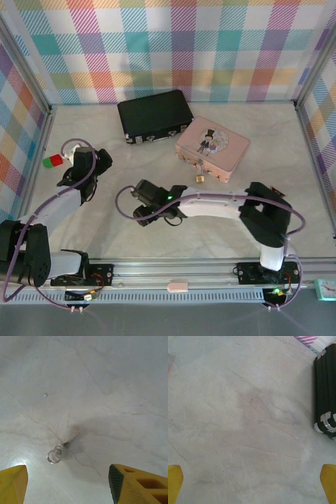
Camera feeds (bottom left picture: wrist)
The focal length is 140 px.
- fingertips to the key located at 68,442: 0.054m
